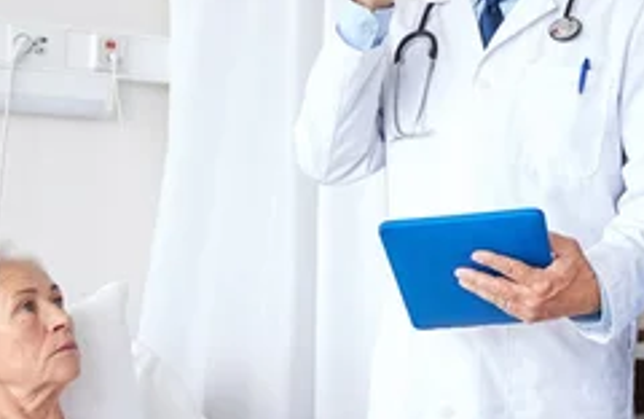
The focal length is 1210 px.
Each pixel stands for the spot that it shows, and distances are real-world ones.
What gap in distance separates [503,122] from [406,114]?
17 cm

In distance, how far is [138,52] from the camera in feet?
8.62

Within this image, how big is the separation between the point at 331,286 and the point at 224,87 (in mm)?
508

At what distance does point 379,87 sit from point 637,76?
1.18 ft

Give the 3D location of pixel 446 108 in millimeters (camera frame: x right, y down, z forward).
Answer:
(166, -134, 1601)

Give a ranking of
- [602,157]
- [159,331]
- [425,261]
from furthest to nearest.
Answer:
1. [159,331]
2. [602,157]
3. [425,261]

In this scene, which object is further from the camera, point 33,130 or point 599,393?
point 33,130

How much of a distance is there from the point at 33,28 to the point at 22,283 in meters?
0.83

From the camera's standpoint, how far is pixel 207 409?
93.3 inches

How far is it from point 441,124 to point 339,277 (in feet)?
2.06

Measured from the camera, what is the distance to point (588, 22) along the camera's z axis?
1.54m

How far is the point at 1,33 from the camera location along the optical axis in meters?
2.41

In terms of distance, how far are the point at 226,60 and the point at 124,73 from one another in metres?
0.28

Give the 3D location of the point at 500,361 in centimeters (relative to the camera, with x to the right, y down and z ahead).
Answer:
(22, 18, 146)

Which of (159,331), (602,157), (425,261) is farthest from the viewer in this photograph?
(159,331)

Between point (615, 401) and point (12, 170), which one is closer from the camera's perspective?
point (615, 401)

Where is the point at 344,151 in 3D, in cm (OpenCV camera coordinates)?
(3, -8, 168)

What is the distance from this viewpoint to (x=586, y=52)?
1520 millimetres

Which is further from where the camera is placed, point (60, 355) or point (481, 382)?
point (60, 355)

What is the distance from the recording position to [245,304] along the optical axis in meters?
2.35

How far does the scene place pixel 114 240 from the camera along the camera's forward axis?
2619 mm

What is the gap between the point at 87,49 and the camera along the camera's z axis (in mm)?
2542

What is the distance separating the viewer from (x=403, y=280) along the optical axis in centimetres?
129
